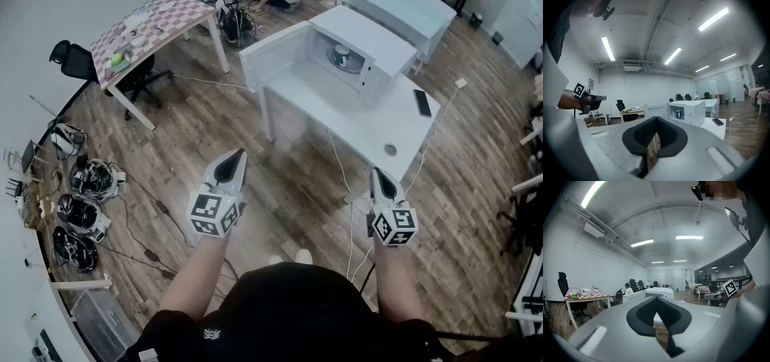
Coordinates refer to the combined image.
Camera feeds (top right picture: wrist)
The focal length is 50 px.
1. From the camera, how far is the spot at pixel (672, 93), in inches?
About 169.2 in.
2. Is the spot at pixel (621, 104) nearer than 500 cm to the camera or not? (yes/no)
Yes.
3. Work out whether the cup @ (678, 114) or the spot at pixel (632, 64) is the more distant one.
The spot at pixel (632, 64).
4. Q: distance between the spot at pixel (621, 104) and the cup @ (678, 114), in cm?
About 231.2 cm.
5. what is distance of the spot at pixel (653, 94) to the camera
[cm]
About 373.8 cm.
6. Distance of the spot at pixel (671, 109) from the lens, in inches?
About 32.4 in.
